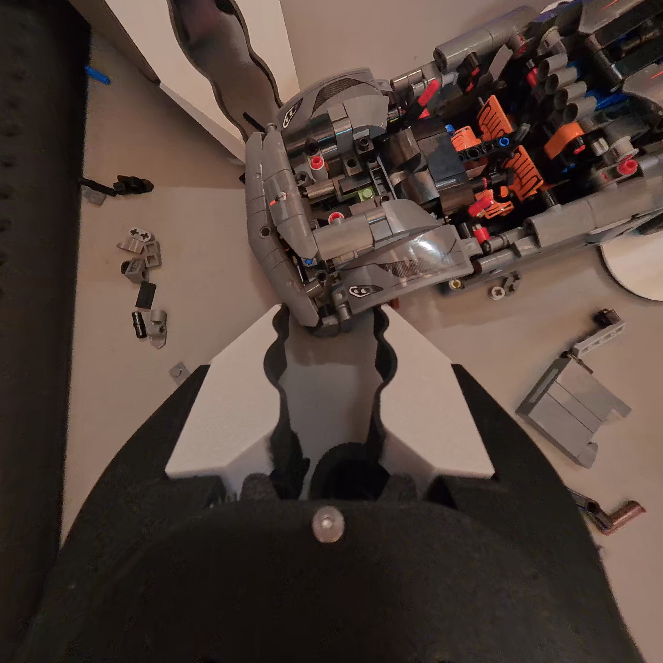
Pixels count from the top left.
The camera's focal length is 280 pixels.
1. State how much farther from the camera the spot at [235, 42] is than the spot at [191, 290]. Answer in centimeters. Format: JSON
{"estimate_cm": 3.4}
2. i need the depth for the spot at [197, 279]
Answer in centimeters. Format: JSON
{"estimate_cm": 17.5}
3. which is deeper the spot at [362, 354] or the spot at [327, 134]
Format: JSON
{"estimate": "spot at [362, 354]"}
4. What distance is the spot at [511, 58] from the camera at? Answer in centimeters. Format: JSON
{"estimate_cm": 13.1}
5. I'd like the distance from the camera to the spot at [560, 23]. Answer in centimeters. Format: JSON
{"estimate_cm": 12.4}
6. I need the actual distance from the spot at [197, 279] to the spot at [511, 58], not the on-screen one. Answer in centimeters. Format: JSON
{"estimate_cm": 19.9}
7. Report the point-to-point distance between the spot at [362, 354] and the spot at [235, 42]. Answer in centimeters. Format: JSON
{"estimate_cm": 25.1}
